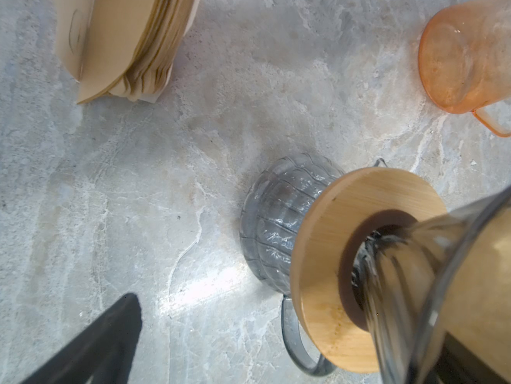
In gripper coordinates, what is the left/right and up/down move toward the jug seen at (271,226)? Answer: 0.5 centimetres right; 3.3 centimetres down
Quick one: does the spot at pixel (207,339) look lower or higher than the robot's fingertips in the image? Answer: lower
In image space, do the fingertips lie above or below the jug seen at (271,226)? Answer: below
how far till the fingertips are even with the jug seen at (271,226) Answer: 8.1 centimetres
